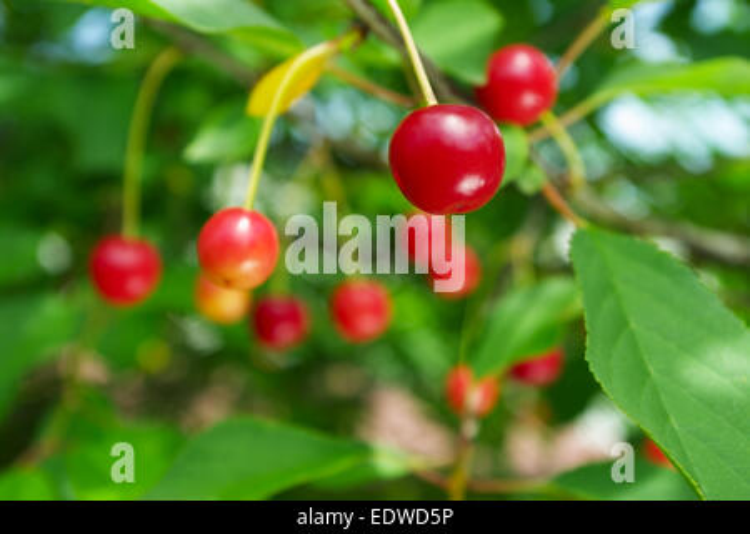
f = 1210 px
- Which is the far one, the ripe red cherry at pixel (x=447, y=159) or the yellow leaf at pixel (x=294, y=84)?
= yellow leaf
- Depth-wise, which is further back, the orange unripe cherry at pixel (x=220, y=301) or the spot at (x=310, y=59)?
= orange unripe cherry at pixel (x=220, y=301)
- Note to self: check how much farther the spot at (x=305, y=257) is from the camera than the spot at (x=580, y=232). Answer in inches. Leave out the unit.
= 7.1
- Tell me the distance between the camera and the spot at (x=437, y=152). Answer in inches. Leave out the unit.
= 6.9
- How far is it from the ripe red cherry at pixel (x=447, y=159) over to the yellow leaf at pixel (x=294, y=84), in inches? Leave out the unit.
= 1.7
